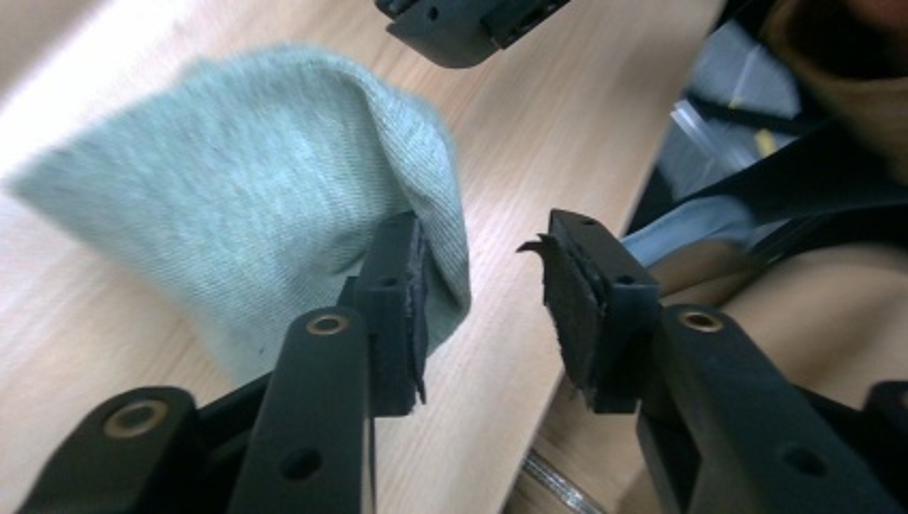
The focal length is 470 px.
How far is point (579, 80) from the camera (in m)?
0.19
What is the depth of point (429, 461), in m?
0.15
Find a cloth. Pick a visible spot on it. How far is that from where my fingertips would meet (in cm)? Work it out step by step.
Where the fingertips would meet: pixel (493, 288), depth ≈ 11.4 cm
Cloth: pixel (232, 187), depth ≈ 11.0 cm
Ahead = object depth - fingertip depth = 11.0 - 11.4 = -0.4 cm
Right of the fingertips ≈ -6.2 cm
Down from the fingertips ≈ -2.4 cm
Total distance = √(ahead² + right² + down²) = √((-0.4)² + (-6.2)² + (-2.4)²) = 6.7 cm
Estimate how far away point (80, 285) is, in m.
0.11
